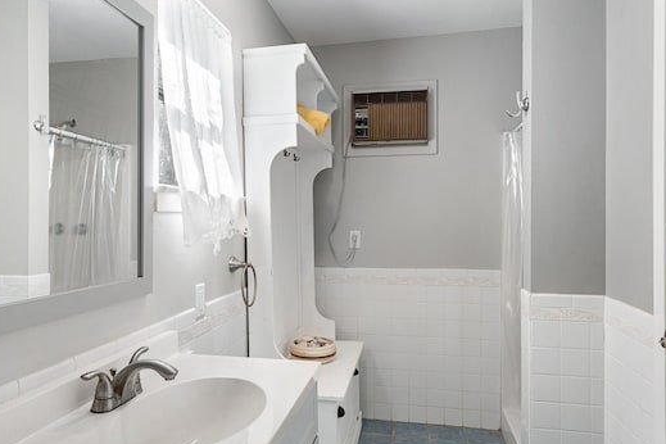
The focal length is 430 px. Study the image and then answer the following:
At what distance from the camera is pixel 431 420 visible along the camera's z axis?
2.90 meters

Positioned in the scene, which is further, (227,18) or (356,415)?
(356,415)

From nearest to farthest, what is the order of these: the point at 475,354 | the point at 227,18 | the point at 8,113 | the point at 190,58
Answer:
the point at 8,113 → the point at 190,58 → the point at 227,18 → the point at 475,354

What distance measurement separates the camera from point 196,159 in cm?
150

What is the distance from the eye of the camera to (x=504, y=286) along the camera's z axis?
8.94 ft

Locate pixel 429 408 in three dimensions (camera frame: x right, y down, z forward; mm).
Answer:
(641, 1251, 2909)

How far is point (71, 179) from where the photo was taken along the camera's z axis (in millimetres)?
1009

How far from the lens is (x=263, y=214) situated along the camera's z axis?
2.03 metres

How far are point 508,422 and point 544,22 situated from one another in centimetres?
214

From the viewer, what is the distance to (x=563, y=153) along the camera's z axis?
1.79m

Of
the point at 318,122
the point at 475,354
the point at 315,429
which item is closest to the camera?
the point at 315,429

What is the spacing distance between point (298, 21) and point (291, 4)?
8.3 inches

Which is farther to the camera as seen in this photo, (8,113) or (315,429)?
(315,429)

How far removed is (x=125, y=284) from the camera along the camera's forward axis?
116 cm

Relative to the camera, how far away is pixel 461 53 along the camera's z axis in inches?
115

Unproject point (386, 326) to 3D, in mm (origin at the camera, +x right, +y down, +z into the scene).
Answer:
(364, 714, 2960)

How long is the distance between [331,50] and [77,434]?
9.21 ft

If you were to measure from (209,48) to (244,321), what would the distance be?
1193 mm

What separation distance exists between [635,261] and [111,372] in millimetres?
1666

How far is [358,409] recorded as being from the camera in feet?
8.96

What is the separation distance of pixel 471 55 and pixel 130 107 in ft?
7.77

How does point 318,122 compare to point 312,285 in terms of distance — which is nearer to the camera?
point 318,122

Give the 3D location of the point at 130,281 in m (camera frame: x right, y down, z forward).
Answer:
(-0.57, 0.17, 1.19)
